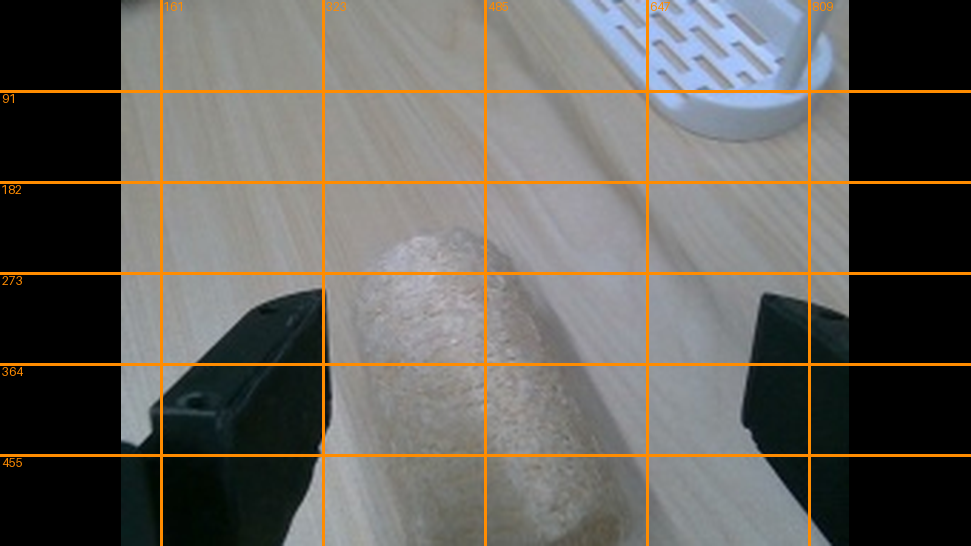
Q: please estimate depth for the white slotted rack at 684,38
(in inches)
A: 10.2 in
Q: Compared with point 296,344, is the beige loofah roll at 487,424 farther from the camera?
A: yes
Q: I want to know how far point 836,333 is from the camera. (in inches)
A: 3.2 in
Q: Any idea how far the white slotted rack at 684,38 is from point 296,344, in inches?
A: 9.1 in
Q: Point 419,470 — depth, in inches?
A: 5.1 in
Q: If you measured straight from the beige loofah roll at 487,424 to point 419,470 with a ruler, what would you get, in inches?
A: 0.7 in
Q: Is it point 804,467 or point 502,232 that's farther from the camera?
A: point 502,232
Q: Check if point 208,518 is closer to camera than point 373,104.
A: yes
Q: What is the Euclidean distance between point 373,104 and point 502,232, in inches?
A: 3.3 in
